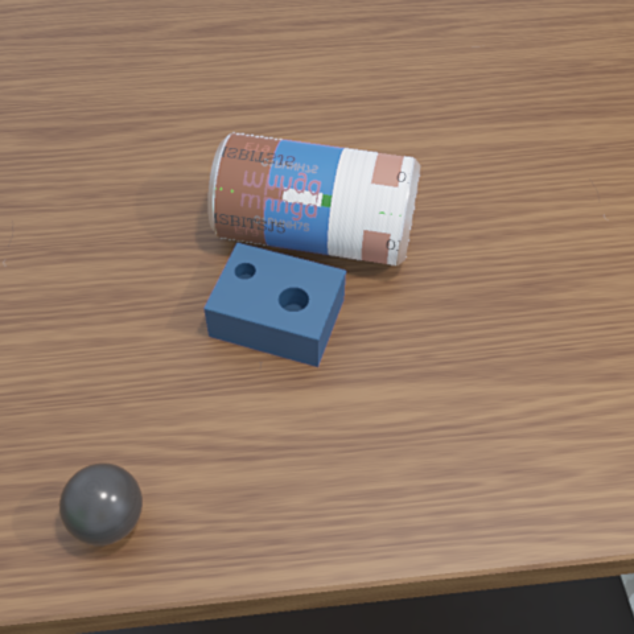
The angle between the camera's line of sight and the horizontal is 54°.
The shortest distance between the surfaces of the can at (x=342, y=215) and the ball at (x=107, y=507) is 16.0 cm.
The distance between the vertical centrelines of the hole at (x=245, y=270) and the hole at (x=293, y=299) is 3.6 cm.
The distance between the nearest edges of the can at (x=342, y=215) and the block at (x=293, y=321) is 0.8 cm.
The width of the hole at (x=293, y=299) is 1.8 cm.
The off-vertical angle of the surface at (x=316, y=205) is 40°.
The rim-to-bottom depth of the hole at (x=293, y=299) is 1.7 cm.
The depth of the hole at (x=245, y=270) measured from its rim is 1.1 cm.
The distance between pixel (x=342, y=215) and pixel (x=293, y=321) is 7.0 cm.
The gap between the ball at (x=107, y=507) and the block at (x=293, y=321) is 10.1 cm.
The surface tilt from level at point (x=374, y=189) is 26°.
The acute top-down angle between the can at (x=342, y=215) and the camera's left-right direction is 11°.
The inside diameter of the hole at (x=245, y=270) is 1.3 cm.
